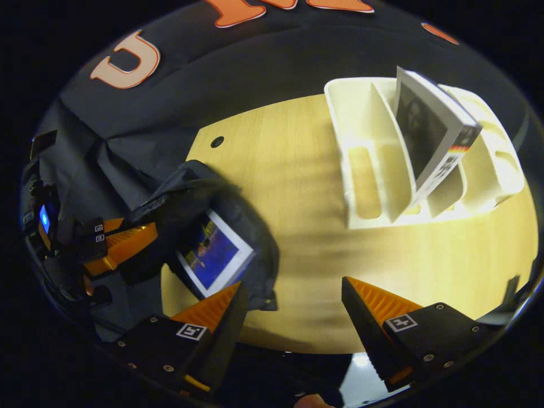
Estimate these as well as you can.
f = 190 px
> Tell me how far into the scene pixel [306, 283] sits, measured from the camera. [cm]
It's roughly 31.0 centimeters from the lens.
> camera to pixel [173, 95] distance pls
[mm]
419 millimeters, roughly.
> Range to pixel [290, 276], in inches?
Somewhere near 12.9 inches.
